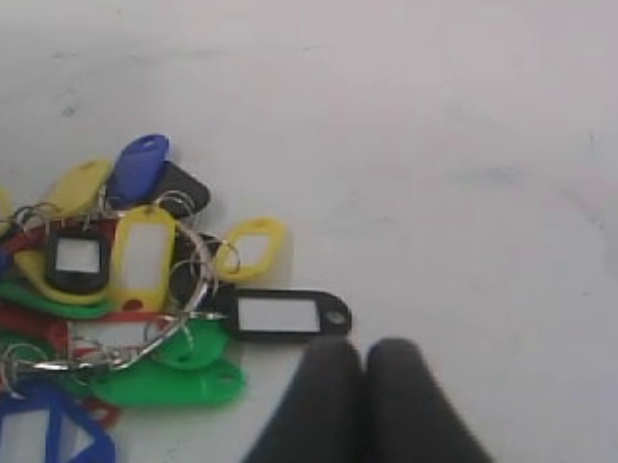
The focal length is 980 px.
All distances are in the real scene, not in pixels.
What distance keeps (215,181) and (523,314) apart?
14.4 centimetres

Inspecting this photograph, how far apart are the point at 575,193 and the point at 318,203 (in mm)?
112

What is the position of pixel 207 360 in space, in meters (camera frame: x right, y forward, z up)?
(-0.033, 0.331, -0.042)

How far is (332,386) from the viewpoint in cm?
10.5

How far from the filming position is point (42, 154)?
43.5cm

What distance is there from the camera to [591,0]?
1.868ft

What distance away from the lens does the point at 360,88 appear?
485mm

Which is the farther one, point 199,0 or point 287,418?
point 199,0

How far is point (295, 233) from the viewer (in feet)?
1.305

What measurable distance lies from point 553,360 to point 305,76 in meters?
0.212

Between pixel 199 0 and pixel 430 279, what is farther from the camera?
pixel 199 0

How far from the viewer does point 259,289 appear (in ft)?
1.199

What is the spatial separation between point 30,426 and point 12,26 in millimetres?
277

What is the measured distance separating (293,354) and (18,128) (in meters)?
0.187

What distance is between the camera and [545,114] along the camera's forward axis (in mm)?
472

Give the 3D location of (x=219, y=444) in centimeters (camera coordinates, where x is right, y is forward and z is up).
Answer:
(-2.8, 31.8, -6.7)

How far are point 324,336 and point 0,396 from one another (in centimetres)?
10.8

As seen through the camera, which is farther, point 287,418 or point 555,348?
point 555,348

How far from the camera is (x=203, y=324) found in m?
0.342

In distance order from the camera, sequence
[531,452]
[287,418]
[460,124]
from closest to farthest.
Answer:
[287,418] → [531,452] → [460,124]

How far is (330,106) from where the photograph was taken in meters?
0.472

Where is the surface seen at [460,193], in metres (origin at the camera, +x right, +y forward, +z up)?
(0.065, 0.420, 0.016)

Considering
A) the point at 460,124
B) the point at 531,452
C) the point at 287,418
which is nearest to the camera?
the point at 287,418
